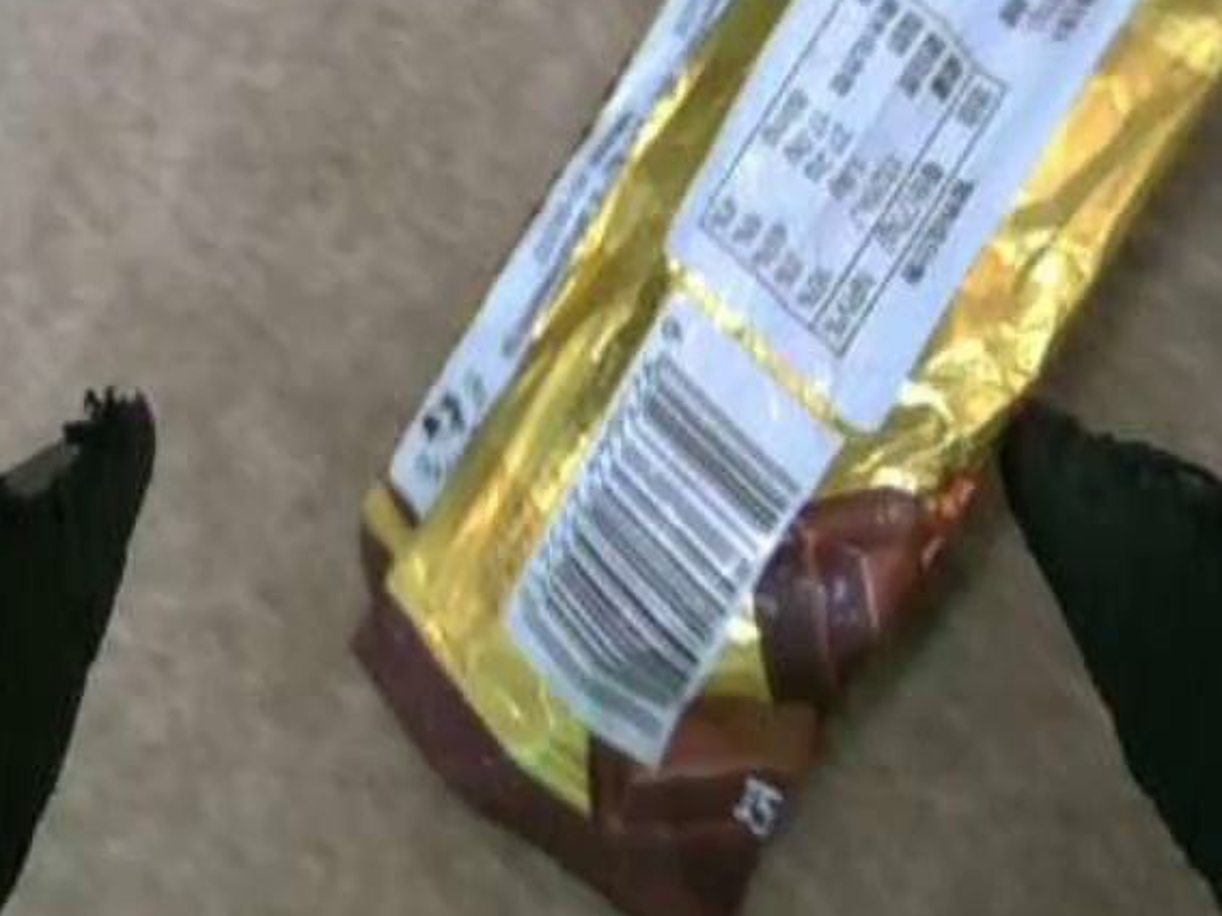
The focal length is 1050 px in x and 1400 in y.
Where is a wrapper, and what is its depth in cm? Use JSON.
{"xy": [688, 505], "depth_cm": 12.6}
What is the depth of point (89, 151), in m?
0.219
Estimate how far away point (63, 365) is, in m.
0.209
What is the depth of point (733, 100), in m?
0.136
